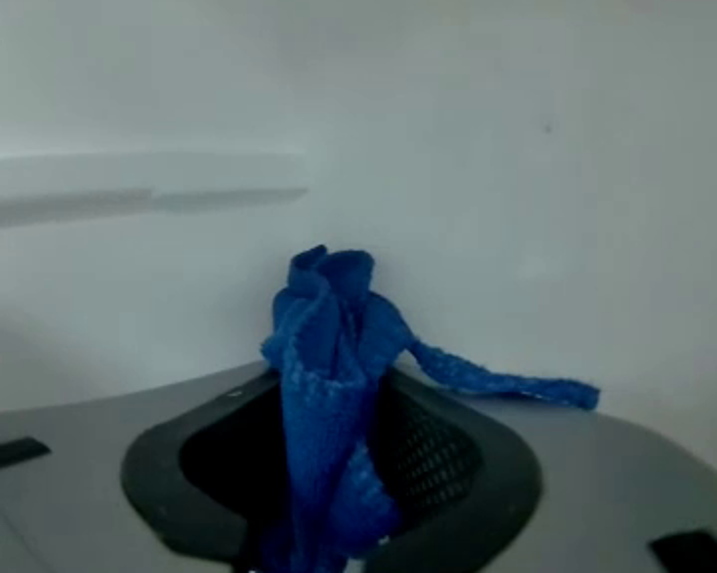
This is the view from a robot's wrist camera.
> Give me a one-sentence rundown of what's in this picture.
A crumpled blue cloth sits bunched up in a dark gripper-like frame above a grey surface, against a plain white background.
> How far away from the viewer does the point near x=502, y=6 sit?
Roughly 7.1 cm.
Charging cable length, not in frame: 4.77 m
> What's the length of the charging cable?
The charging cable is 4.77 m long.
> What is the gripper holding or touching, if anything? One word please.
Cloth
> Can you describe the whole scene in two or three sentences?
The view is dim, with a pale, mostly bare white surface filling the background and a faint ledge or ridge on the left. In front is a grey surface with a rounded edge and a black frame with a mesh-like texture inside. A bunched blue fabric rises from the frame, with one thin strip trailing off to the right.
